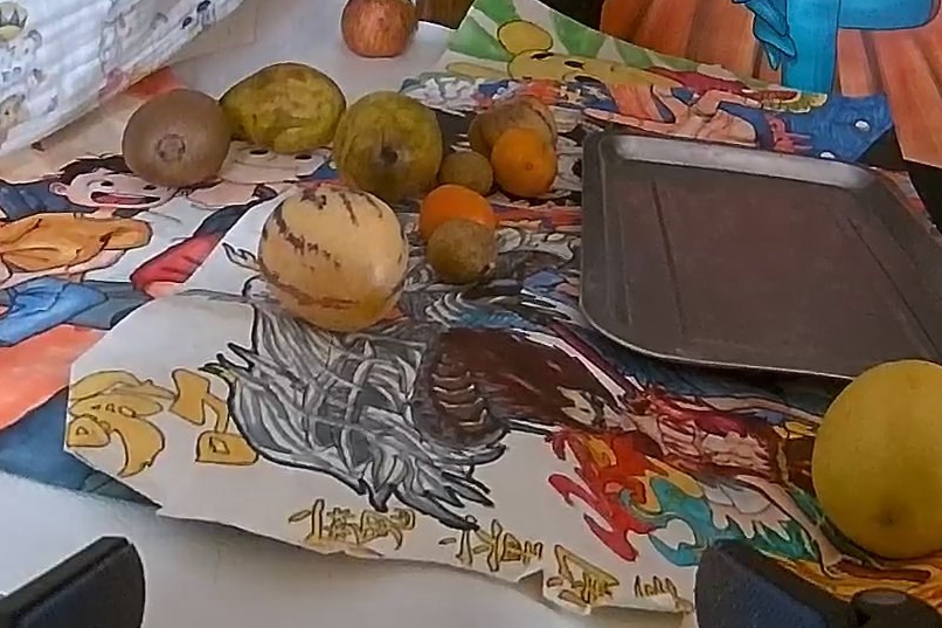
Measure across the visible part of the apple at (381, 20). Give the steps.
Actual span ≈ 6.6 cm
Edge pixels: (341, 20), (416, 20)
Apparent span = 416 - 341 = 75 px
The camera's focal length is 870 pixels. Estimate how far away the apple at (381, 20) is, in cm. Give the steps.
Depth = focal length · actual span / apparent span = 870 · 6.6 / 75 = 76.6 cm
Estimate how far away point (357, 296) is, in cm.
28.9
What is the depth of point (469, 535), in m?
0.20
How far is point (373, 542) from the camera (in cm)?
20.0
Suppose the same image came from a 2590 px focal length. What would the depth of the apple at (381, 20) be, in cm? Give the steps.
Depth = focal length · actual span / apparent span = 2590 · 6.6 / 75 = 227.9 cm
